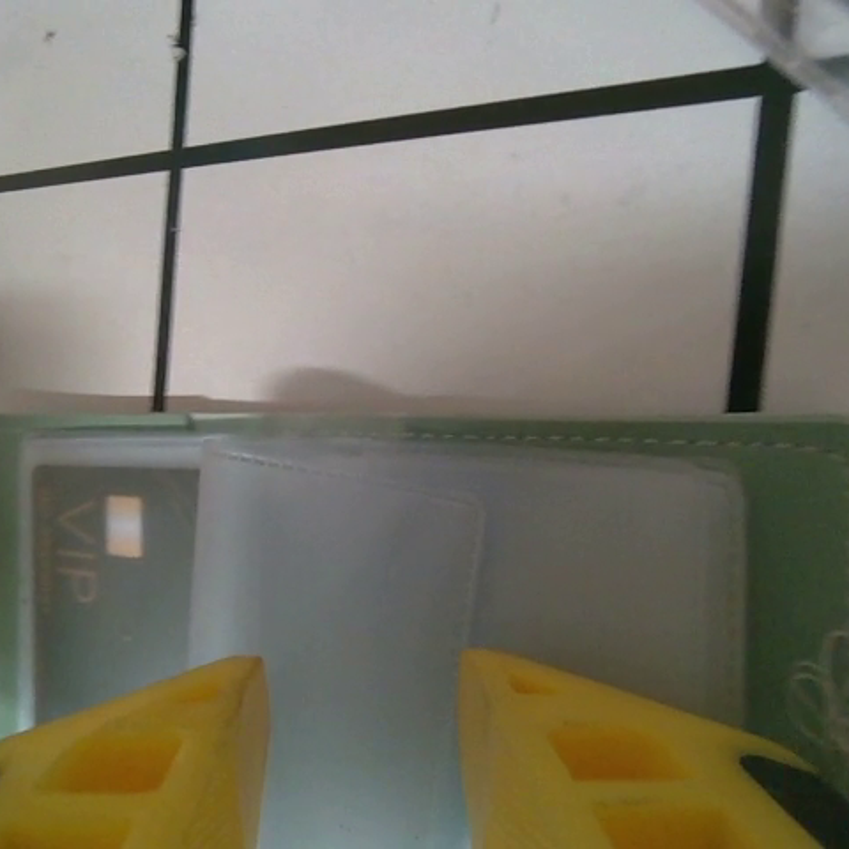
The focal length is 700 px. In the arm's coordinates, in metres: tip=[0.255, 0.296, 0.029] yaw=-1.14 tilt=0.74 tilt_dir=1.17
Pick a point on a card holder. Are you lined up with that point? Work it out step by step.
Card holder: pixel (814, 533)
Spot straight below the gripper: (409, 663)
Gap right in the image ≈ 0.052 m
Gap up in the image ≈ 0.021 m
Image right, in the arm's axes = (cos(yaw), sin(yaw)) = (cos(-1.14), sin(-1.14)) = (0.418, -0.909)
Image up, in the arm's axes = (-sin(yaw), cos(yaw)) = (0.909, 0.418)
Move = gap right × image right + gap up × image up = 0.052 × (0.418, -0.909) + 0.021 × (0.909, 0.418) = (0.041, -0.038) m
New position = tip + move = (0.255, 0.296) + (0.041, -0.038) = (0.296, 0.258) m
Length of the move = √(0.041² + (-0.038)²) = 0.056 m
Lined up (within 0.02 m)? 0.056 ≥ 0.02, so no
